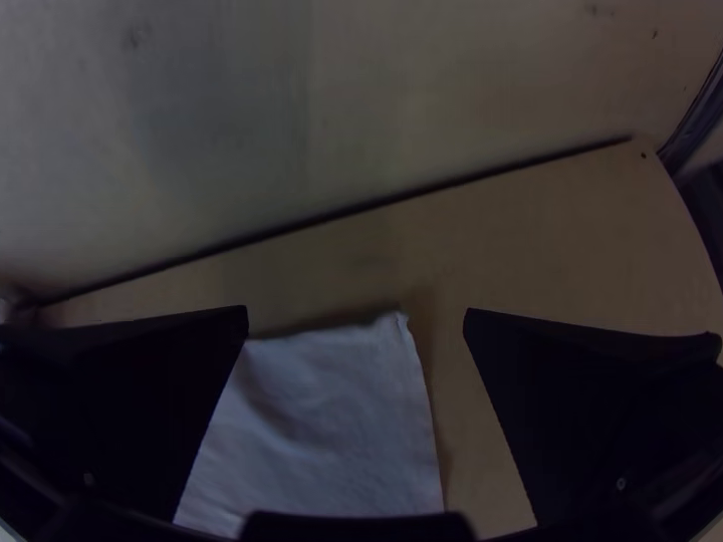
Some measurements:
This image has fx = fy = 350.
Input: Estimate the camera's range to the spot at 96,285. Measure in mm. Answer in JSON.
Output: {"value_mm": 295}
Input: is the spot at 520,452 more distant from the lens than the spot at 110,94
Answer in JSON.
Output: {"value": false}
Input: Report the depth value at the spot at 246,456. Measure in mm. Answer in JSON.
Output: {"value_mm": 215}
Input: Please estimate how far the spot at 173,147 lies from the spot at 373,432. Measure in mm. Answer in JSON.
Output: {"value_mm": 220}
Input: Say how far the spot at 267,318 is from the spot at 520,452. Measure in mm. Answer in JSON.
Output: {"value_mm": 204}
Input: please estimate depth for the spot at 267,318
Measure in mm. Answer in JSON.
Output: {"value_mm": 247}
